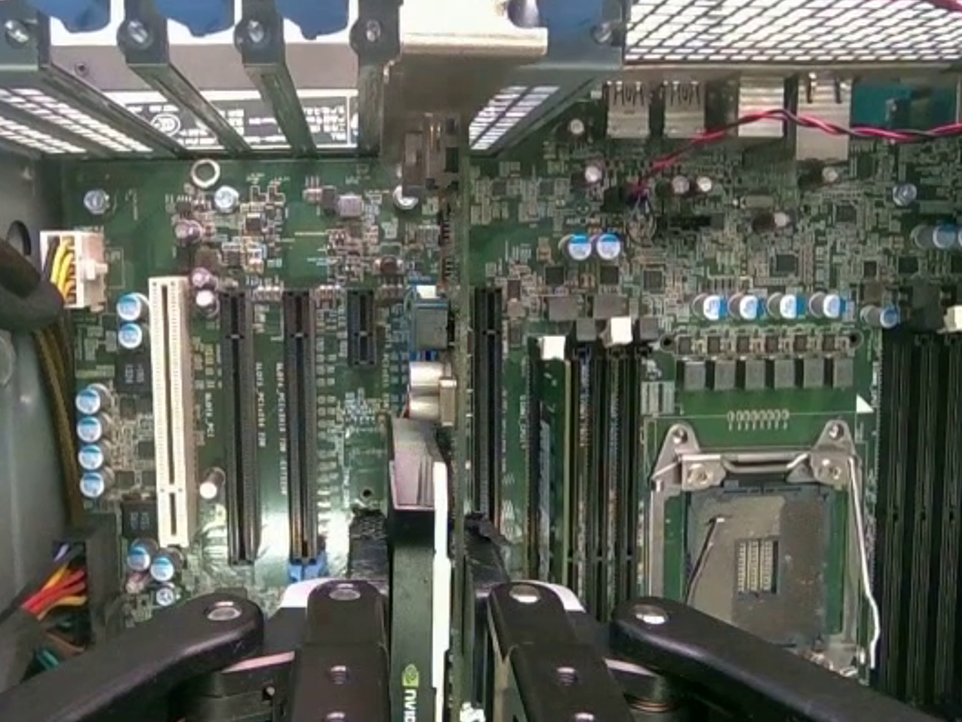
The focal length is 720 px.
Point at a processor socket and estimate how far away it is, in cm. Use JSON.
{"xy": [753, 553], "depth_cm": 24.7}
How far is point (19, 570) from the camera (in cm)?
21.0
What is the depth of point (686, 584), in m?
0.247
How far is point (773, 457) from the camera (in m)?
0.244
